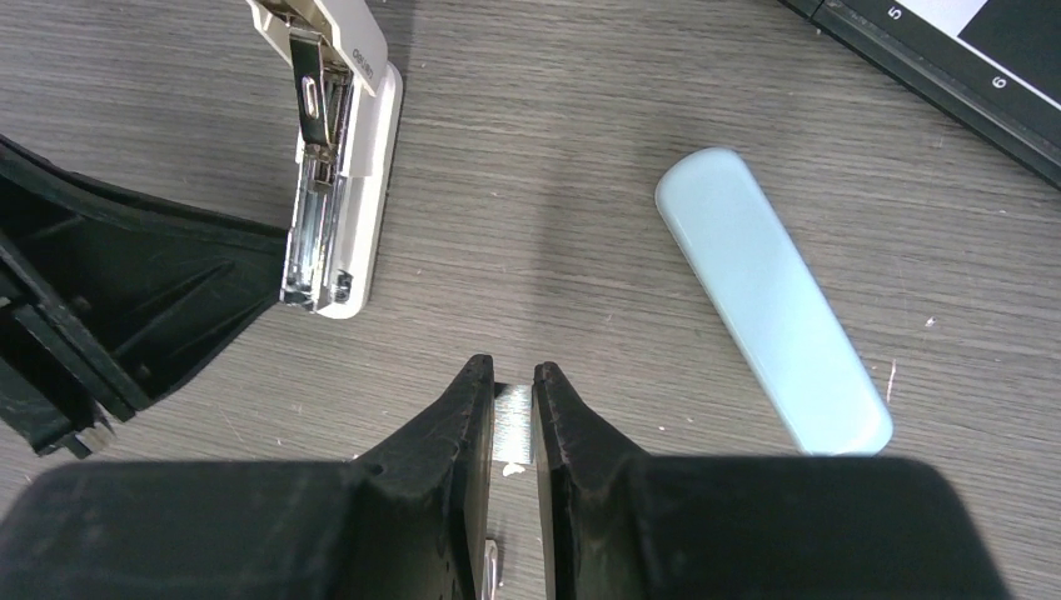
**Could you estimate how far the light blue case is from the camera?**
15.9 centimeters

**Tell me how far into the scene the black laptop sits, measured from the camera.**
15.1 centimeters

